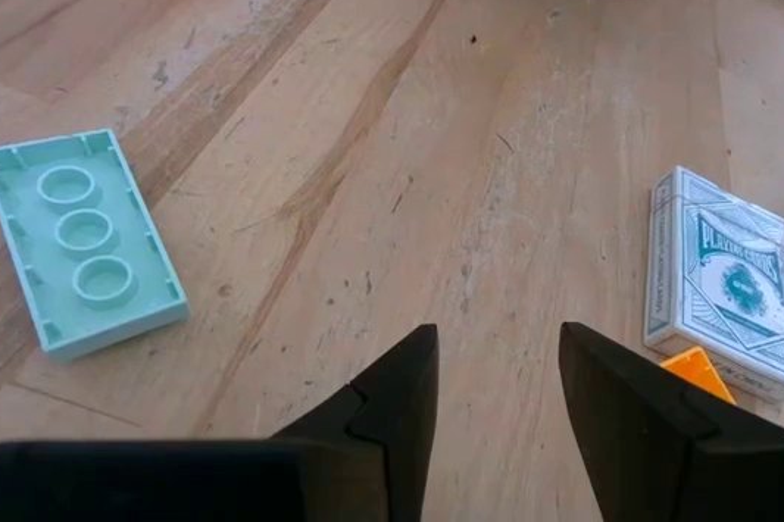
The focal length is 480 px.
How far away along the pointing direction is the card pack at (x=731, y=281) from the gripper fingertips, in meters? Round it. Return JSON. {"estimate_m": 0.08}
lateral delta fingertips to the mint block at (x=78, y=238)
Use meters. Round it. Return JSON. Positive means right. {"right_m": -0.11}
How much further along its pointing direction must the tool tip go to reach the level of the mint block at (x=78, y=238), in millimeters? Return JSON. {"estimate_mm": 26}
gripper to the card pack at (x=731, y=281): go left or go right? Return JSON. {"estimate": "right"}
